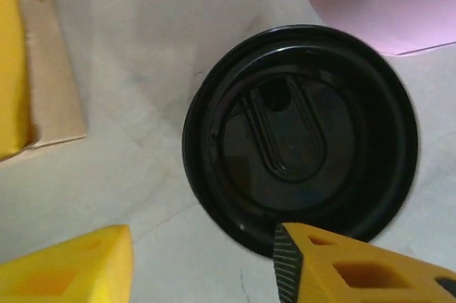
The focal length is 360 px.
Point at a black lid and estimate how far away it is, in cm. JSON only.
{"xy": [301, 129], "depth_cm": 16.0}
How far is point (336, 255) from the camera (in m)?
0.072
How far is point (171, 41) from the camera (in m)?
0.194
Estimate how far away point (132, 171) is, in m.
0.195
